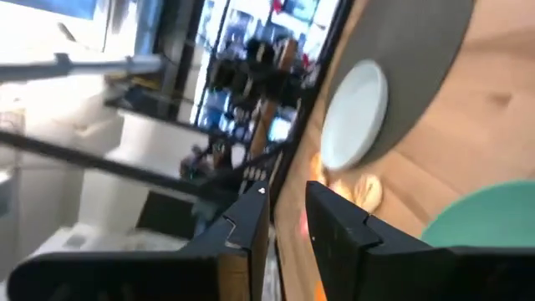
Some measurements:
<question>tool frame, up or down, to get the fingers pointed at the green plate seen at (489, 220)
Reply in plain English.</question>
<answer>In the gripper's frame, pointing straight at the green plate seen at (489, 220) requires the gripper to move down.</answer>
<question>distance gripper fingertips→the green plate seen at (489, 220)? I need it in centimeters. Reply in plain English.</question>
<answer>The distance from the fingertips to the green plate seen at (489, 220) is 17.8 cm.</answer>
